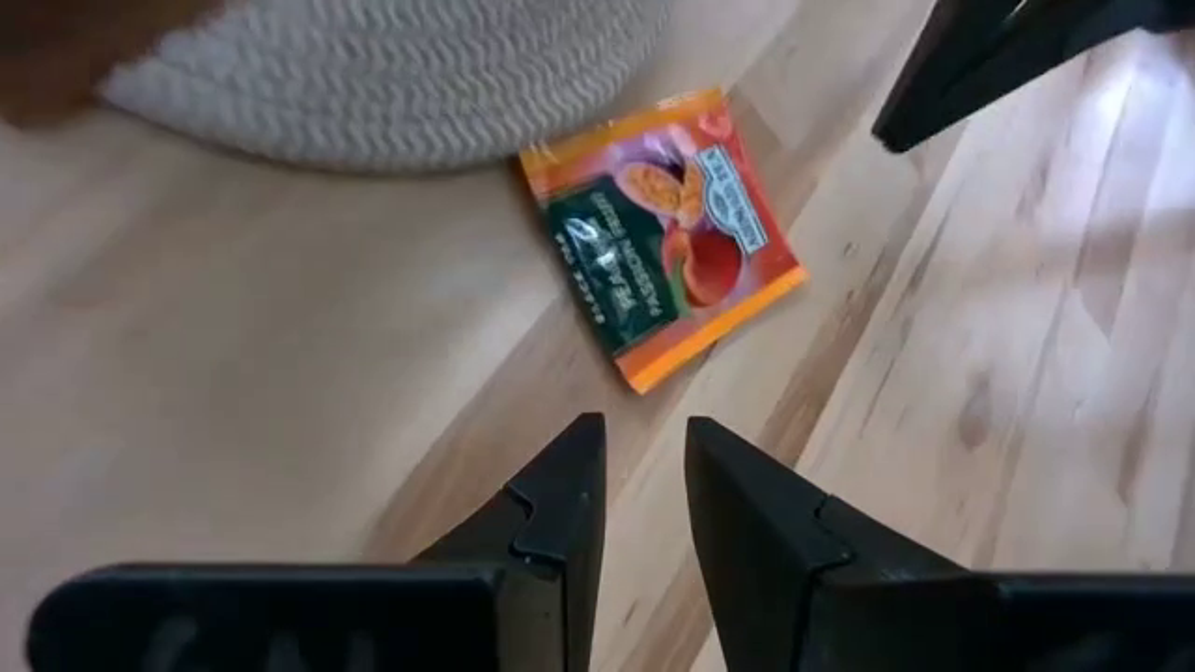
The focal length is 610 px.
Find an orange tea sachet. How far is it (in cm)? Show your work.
Pixel: (658, 236)
Opposite edges: (615, 119), (715, 340)
Span in pixels = sqrt((715 - 615)^2 + (340 - 119)^2) = 243 px
True span: about 6.5 cm
Distance from the camera = focal length * true span / span in pixels = 610 * 6.5 / 243 = 16.3 cm
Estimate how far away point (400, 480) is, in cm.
12.6
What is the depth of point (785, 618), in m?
0.07
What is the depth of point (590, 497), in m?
0.07
